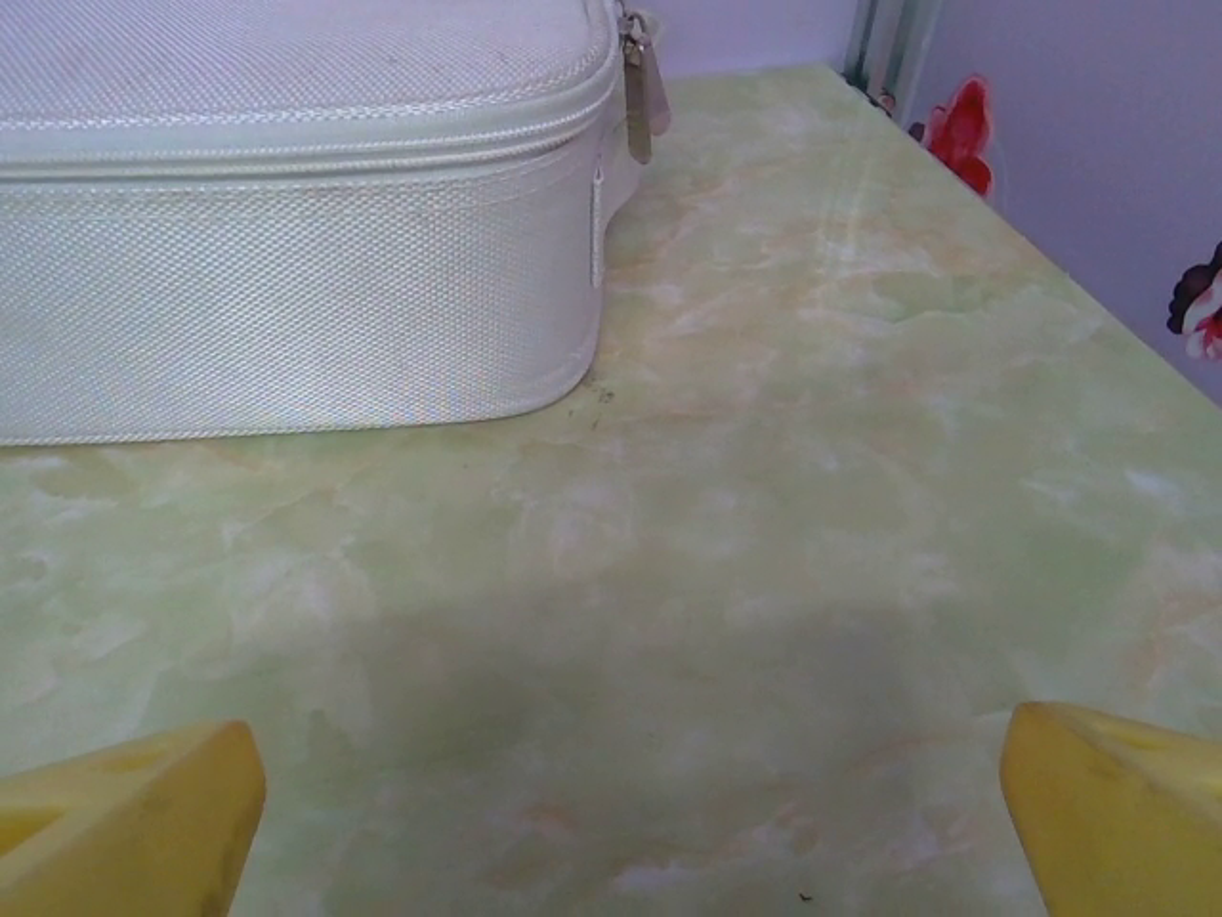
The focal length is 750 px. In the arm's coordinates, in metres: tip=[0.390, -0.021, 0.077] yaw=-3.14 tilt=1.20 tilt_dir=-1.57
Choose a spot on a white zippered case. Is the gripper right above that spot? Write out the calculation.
White zippered case: pixel (289, 287)
Spot straight below the gripper: (630, 893)
Offset right in the picture ≈ -0.080 m
Offset up in the picture ≈ 0.116 m
Picture right, in the arm's axes = (cos(yaw), sin(yaw)) = (cos(-3.14), sin(-3.14)) = (-1.000, -0.002)
Picture up, in the arm's axes = (-sin(yaw), cos(yaw)) = (0.002, -1.000)
Move = offset right · picture right + offset up · picture up = -0.080 · (-1.000, -0.002) + 0.116 · (0.002, -1.000) = (0.080, -0.116) m
Target = tip + move = (0.390, -0.021) + (0.080, -0.116) = (0.470, -0.137) m
Distance to move = √(0.080² + (-0.116)²) = 0.141 m
Lined up (within 0.02 m)? 0.141 ≥ 0.02, so no
